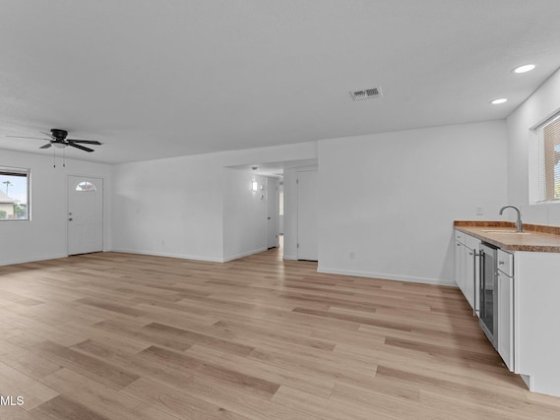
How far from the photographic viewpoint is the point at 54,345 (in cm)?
242

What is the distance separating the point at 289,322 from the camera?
9.94ft

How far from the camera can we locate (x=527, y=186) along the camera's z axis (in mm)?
3475

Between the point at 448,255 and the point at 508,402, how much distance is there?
299cm

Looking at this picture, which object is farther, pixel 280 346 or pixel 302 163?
pixel 302 163

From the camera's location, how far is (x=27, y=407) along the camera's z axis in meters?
1.65

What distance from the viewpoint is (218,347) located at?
8.04 feet

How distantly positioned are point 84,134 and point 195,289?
11.0ft

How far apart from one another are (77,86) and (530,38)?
411 cm

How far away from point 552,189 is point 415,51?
7.10 feet

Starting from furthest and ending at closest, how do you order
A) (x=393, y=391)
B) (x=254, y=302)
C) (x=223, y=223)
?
(x=223, y=223) → (x=254, y=302) → (x=393, y=391)

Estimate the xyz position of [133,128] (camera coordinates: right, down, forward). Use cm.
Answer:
(-239, -133, 444)

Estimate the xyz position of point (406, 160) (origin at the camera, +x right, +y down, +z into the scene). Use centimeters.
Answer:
(211, -82, 476)

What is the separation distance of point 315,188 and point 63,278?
206 inches

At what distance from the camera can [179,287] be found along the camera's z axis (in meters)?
4.31

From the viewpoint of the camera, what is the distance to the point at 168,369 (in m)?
2.10

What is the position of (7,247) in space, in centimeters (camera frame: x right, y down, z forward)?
(-602, 83, 589)

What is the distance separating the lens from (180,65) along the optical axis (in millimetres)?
2512

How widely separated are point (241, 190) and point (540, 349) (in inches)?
238

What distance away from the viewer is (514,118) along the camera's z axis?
3923 millimetres

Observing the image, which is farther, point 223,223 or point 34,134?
point 223,223

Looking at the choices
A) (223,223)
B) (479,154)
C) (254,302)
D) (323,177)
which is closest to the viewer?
(254,302)

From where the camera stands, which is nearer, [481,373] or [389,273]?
[481,373]
